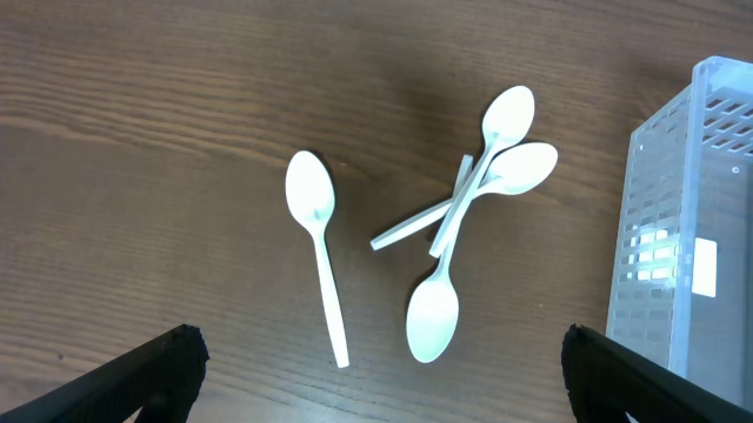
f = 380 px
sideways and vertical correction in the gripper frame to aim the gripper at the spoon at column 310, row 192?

Left: 2.1 in, then down: 1.8 in

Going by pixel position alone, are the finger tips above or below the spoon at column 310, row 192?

Below

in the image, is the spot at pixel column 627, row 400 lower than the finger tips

Yes

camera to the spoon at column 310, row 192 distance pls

About 11.9 in

